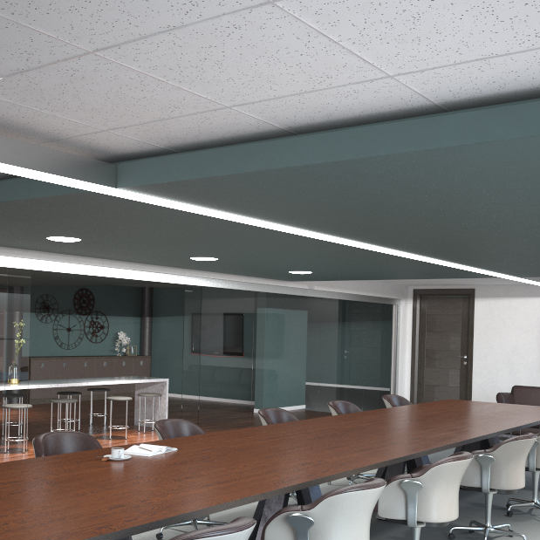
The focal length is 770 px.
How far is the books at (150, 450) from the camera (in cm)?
432.0
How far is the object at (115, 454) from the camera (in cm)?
405.4
